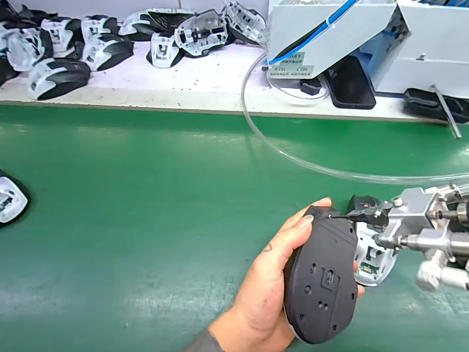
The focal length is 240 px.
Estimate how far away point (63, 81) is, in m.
0.416
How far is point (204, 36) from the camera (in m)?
0.487
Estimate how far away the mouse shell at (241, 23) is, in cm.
53.1
